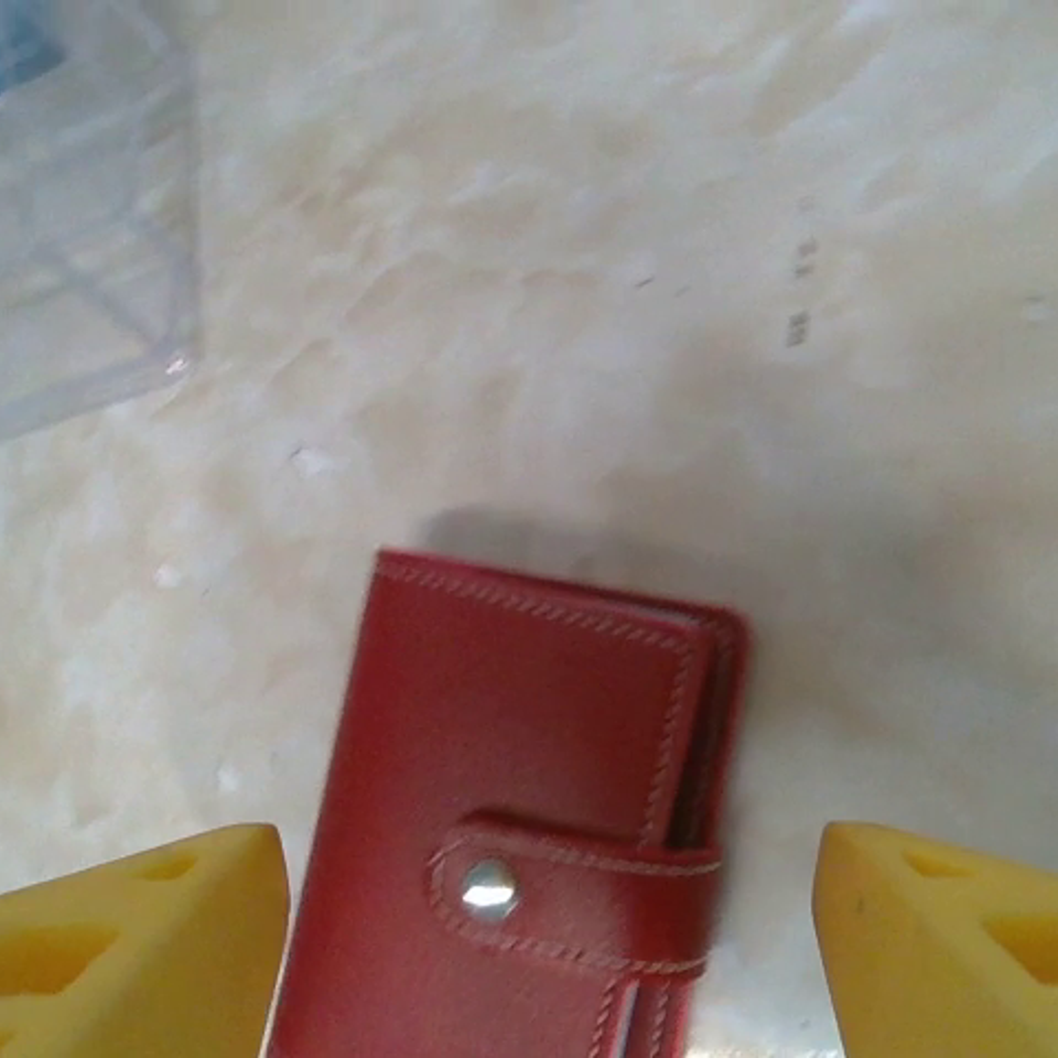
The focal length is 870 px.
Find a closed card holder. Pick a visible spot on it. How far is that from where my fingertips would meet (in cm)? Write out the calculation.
Where the fingertips would meet: at (552, 865), depth ≈ 9.3 cm
Closed card holder: at (503, 728), depth ≈ 15.4 cm
Forward = object depth - fingertip depth = 15.4 - 9.3 = 6.1 cm
Right of the fingertips ≈ -0.8 cm
Down from the fingertips ≈ -0.2 cm
Straight-line distance = sqrt(forward^2 + right^2 + down^2) = sqrt(6.1^2 + (-0.8)^2 + (-0.2)^2) = 6.2 cm
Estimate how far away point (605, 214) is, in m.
0.184
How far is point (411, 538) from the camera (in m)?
0.193
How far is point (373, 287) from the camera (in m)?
0.206
